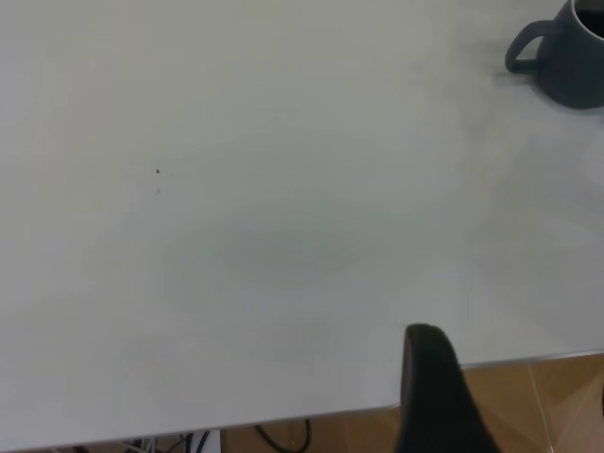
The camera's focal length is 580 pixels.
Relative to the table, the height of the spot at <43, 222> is 0.0 centimeters.
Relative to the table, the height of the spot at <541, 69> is 2.4 centimeters.
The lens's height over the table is 48.3 centimeters.
